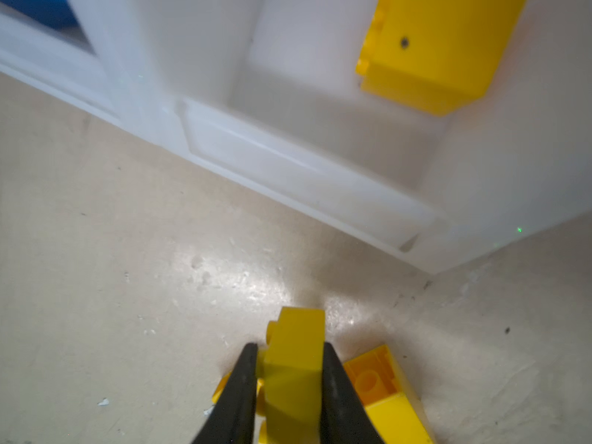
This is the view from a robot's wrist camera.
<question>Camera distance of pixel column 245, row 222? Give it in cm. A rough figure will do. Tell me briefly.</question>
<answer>The range from the camera to pixel column 245, row 222 is 14cm.</answer>
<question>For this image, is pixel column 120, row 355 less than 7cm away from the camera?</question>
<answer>no</answer>
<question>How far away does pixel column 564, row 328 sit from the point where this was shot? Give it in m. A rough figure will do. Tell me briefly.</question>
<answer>The camera sees pixel column 564, row 328 at a depth of 0.13m.</answer>
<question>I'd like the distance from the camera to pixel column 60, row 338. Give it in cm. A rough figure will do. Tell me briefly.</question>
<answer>The range from the camera to pixel column 60, row 338 is 17cm.</answer>
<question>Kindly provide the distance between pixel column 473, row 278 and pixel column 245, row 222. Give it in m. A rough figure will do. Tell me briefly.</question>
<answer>The direct distance between pixel column 473, row 278 and pixel column 245, row 222 works out to 0.12m.</answer>
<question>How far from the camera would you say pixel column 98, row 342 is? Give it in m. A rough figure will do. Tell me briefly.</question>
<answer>The range from the camera to pixel column 98, row 342 is 0.16m.</answer>
